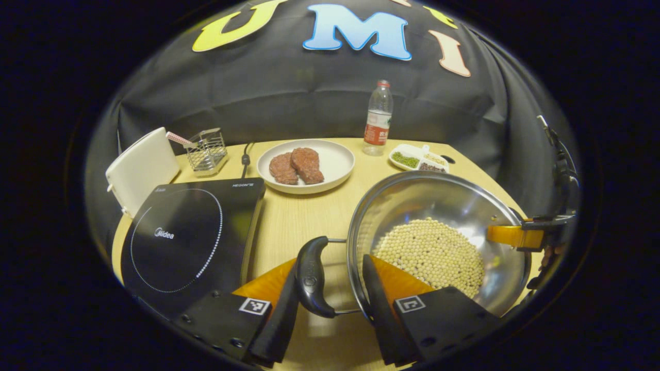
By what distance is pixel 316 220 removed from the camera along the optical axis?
245mm

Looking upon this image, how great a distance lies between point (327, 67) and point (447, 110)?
1.565 ft

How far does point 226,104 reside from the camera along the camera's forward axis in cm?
38.3

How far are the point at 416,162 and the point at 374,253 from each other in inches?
11.96

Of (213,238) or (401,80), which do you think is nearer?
(213,238)

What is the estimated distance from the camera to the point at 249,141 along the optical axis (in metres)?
0.487

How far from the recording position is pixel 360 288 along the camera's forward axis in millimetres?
98

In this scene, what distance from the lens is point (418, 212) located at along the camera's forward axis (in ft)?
0.748

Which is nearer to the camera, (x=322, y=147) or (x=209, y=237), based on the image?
(x=209, y=237)

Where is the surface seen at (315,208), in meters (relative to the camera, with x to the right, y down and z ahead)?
(-0.021, 0.039, 0.265)

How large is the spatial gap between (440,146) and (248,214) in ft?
2.170

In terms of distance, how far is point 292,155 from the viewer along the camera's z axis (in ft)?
1.110

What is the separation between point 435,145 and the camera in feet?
1.687

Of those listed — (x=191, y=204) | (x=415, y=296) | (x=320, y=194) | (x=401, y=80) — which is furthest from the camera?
(x=401, y=80)

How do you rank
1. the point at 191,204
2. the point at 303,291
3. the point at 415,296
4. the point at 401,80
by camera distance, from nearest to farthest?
the point at 415,296
the point at 303,291
the point at 191,204
the point at 401,80

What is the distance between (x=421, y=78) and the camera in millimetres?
378

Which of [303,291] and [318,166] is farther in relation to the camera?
[318,166]

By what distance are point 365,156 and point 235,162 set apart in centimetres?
35.0

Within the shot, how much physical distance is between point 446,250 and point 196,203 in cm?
37.6

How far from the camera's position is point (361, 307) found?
8.3 cm

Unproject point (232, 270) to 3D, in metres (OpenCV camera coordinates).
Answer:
(-0.092, 0.090, 0.119)

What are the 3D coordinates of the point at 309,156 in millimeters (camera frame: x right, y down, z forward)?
(-44, -77, 357)

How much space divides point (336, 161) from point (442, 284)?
0.338 meters
